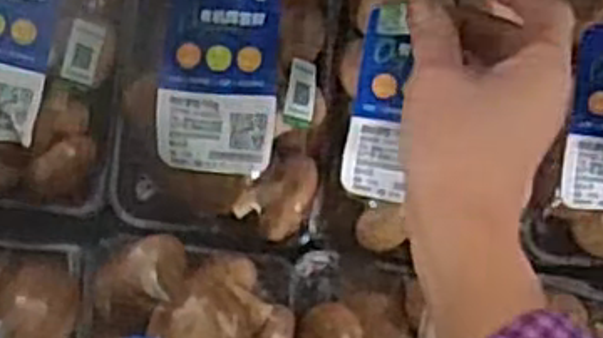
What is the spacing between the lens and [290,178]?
0.56m

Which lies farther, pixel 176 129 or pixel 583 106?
pixel 583 106

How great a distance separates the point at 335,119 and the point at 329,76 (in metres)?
0.02

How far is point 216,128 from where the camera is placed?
52.5cm

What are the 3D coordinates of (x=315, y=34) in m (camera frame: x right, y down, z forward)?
(0.007, -0.072, 0.567)

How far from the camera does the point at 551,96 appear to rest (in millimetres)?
466

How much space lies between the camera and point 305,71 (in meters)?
0.55

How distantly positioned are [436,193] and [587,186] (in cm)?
16.3

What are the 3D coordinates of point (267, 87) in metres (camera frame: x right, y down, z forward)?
(-0.018, -0.041, 0.535)

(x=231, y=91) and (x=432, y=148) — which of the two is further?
(x=231, y=91)

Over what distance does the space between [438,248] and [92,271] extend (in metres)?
0.19

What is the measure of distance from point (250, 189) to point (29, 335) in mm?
134

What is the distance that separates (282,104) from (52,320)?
6.31 inches

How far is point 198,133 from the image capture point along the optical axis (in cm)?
52.3

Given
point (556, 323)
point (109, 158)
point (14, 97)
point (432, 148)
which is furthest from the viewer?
point (109, 158)

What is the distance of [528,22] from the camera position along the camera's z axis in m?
0.50

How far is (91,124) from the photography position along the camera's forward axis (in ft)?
1.80

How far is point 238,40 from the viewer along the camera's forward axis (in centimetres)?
52.1

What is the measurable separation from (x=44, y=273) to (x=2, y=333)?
3.7 centimetres

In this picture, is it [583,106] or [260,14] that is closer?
[260,14]

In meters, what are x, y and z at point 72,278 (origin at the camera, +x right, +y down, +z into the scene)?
(-0.118, 0.057, 0.542)

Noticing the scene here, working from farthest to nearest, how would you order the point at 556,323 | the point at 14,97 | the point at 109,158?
the point at 109,158, the point at 14,97, the point at 556,323

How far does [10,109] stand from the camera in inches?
19.68
